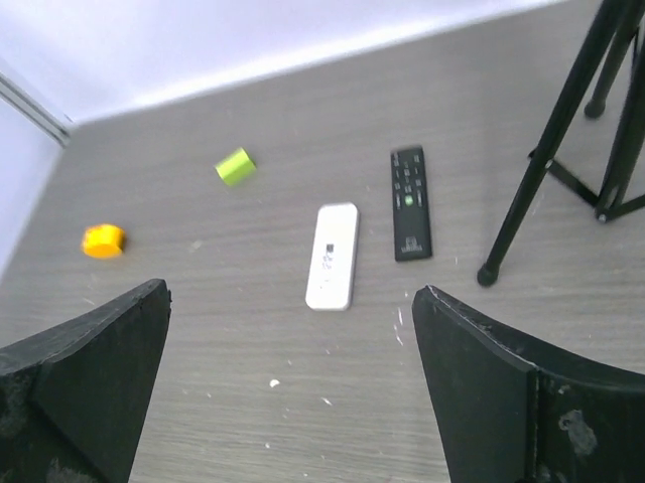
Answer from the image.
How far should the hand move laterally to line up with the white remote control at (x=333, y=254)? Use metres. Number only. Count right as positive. 0.042
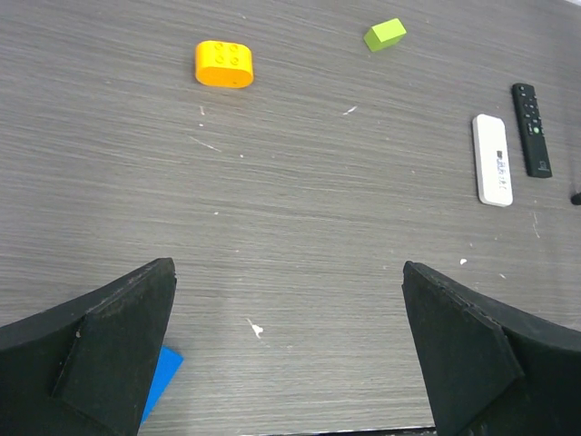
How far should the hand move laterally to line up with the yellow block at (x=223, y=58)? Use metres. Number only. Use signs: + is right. -0.072
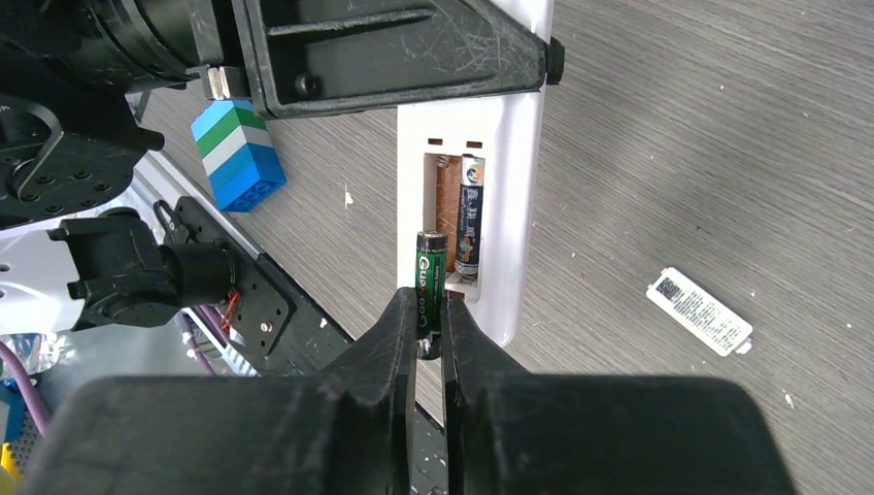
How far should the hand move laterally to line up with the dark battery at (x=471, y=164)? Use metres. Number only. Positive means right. 0.013
